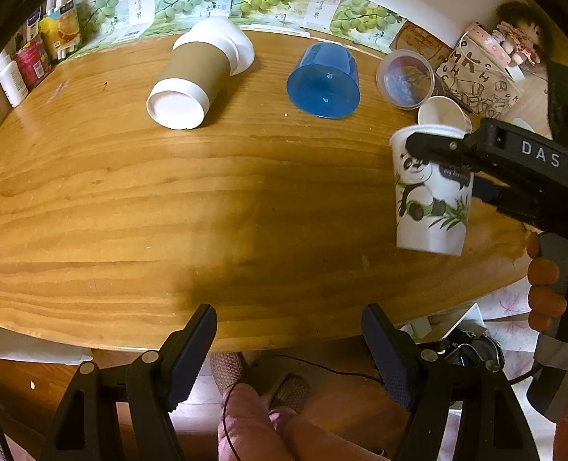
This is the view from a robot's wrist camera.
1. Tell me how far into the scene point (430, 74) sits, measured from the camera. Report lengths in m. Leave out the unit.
0.214
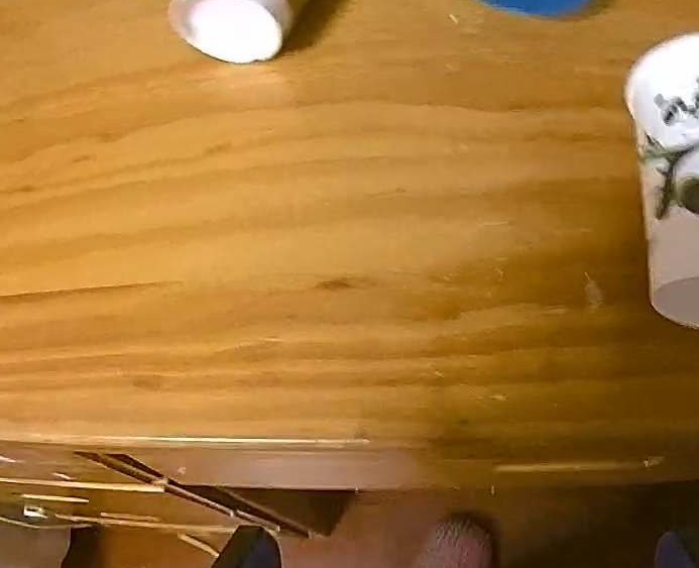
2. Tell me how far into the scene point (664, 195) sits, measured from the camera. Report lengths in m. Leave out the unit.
0.171
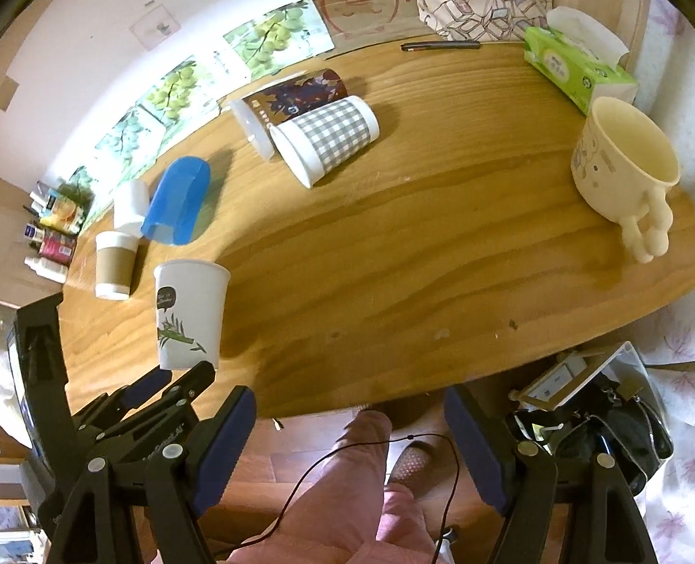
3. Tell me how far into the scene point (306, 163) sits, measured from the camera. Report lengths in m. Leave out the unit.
0.236
